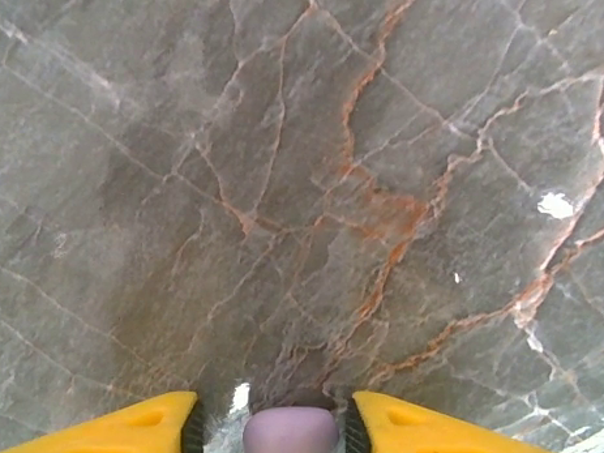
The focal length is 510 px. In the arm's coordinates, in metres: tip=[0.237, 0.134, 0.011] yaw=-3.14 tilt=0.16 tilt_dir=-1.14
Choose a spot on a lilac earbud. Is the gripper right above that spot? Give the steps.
Lilac earbud: pixel (288, 441)
Where the gripper would land: (277, 414)
Error right in the picture ≈ 0.003 m
Error up in the picture ≈ 0.002 m
Picture right, in the arm's axes = (cos(yaw), sin(yaw)) = (cos(-3.14), sin(-3.14)) = (-1.000, -0.002)
Picture up, in the arm's axes = (-sin(yaw), cos(yaw)) = (0.002, -1.000)
Move = error right * picture right + error up * picture up = 0.003 * (-1.000, -0.002) + 0.002 * (0.002, -1.000) = (-0.003, -0.002) m
New position = tip + move = (0.237, 0.134) + (-0.003, -0.002) = (0.234, 0.132) m
Distance to move = sqrt((-0.003)^2 + (-0.002)^2) = 0.004 m
Lined up (within 0.02 m)? 0.004 < 0.02, so yes
